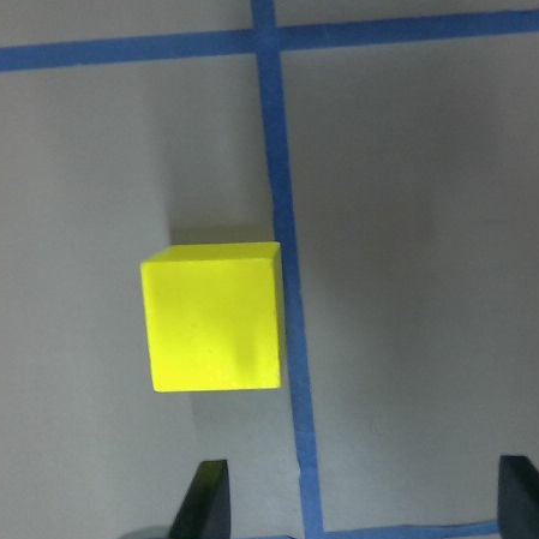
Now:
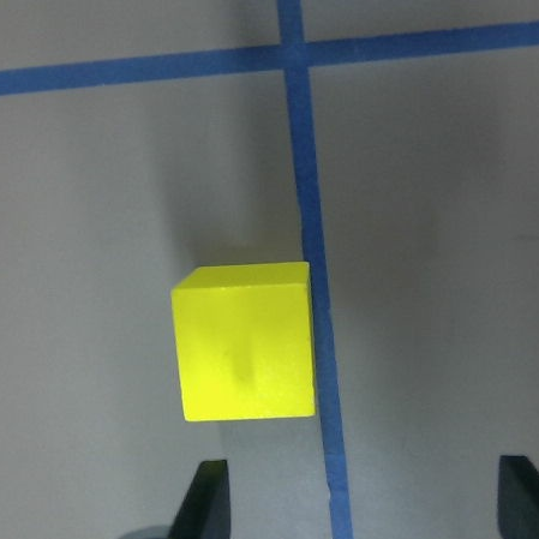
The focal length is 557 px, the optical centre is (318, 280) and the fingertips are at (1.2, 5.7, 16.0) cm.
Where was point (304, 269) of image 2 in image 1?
[274, 249]
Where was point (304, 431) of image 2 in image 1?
[274, 407]
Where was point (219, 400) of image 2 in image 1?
[187, 371]
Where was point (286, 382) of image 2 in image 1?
[254, 355]
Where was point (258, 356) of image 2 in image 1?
[227, 329]
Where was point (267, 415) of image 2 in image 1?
[234, 387]
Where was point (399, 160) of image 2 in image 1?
[369, 144]
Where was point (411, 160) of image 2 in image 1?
[381, 145]
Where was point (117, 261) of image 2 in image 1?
[92, 238]
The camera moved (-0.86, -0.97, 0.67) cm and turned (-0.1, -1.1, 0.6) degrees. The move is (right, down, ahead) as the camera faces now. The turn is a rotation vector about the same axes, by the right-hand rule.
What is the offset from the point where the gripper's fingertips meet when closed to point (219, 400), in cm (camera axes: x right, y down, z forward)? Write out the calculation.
In image 1: (187, 371)
Lens distortion: small
Without the rotation = (187, 371) rotated by (0.1, 1.1, -0.6) degrees = (199, 371)
Parallax in y = 371 − 400 = -29 px
Pixels from centre = 371 − 280 = 91 px
Depth = (focal length × move down − pixels from centre × move ahead) / parallax = (557 × (-0.97) − 91 × 0.67) / (-29) = (-540.29 − 60.97) / (-29) = -601.26 / (-29) = 20.7 cm
Right of the camera = (x − centre x) × depth / focal length = (219 − 318) × 20.7 / 557 = -3.7 cm
Down from the camera = (y − centre y) × depth / focal length = (400 − 280) × 20.7 / 557 = 4.5 cm
Offset = (right, down, depth) − fingertips = (-3.7, 4.5, 20.7) − (1.2, 5.7, 16.0) = (-4.9, -1.2, 4.7) cm
Would closing now pinch that exact spot? no
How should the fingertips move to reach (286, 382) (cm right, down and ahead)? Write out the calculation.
In image 1: (254, 355)
Lens distortion: small
Without the rotation = (254, 355) rotated by (0.1, 1.1, -0.6) degrees = (266, 354)
Parallax in y = 354 − 382 = -28 px
Pixels from centre = 354 − 280 = 74 px
Depth = (focal length × move down − pixels from centre × move ahead) / parallax = (557 × (-0.97) − 74 × 0.67) / (-28) = (-540.29 − 49.58) / (-28) = -589.87 / (-28) = 21.1 cm
Right of the camera = (x − centre x) × depth / focal length = (286 − 318) × 21.1 / 557 = -1.2 cm
Down from the camera = (y − centre y) × depth / focal length = (382 − 280) × 21.1 / 557 = 3.9 cm
Offset = (right, down, depth) − fingertips = (-1.2, 3.9, 21.1) − (1.2, 5.7, 16.0) = (-2.4, -1.8, 5.1) cm
Would closing now pinch that exact spot? no
